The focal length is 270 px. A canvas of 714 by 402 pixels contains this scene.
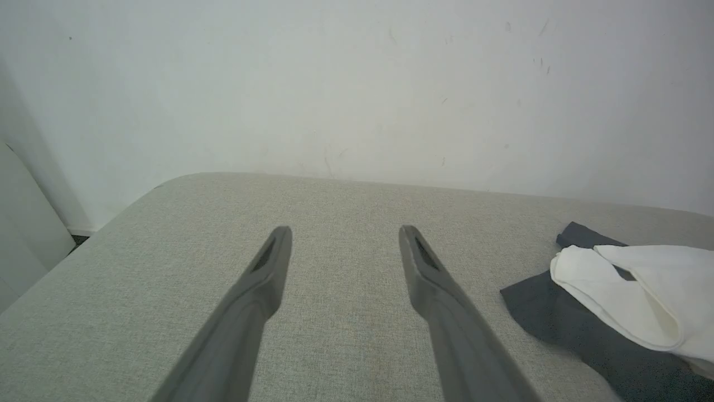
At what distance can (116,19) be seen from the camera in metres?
0.503

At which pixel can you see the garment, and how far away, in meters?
(625, 284), 0.238 meters

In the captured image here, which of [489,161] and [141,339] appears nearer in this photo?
[141,339]

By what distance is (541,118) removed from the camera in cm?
55.3

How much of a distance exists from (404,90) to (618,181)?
55.2 centimetres

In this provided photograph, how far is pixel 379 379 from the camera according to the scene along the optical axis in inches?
8.08

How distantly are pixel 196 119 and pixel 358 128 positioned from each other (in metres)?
0.361

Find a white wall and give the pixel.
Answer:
[357, 84]

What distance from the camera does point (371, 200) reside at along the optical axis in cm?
41.7

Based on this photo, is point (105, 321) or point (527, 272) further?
point (527, 272)

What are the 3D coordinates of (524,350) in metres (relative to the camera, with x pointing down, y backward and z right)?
(0.129, -0.225, 0.141)

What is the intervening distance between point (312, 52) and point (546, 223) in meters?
0.490

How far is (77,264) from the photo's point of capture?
305mm

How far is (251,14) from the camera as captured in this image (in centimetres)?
48.9

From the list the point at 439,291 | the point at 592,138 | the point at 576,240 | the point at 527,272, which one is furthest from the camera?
the point at 592,138

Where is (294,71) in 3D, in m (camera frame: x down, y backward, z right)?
(-0.245, -0.539, -0.119)

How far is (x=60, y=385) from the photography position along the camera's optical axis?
0.196 meters

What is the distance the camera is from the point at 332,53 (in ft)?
1.696

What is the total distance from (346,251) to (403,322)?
0.101 metres
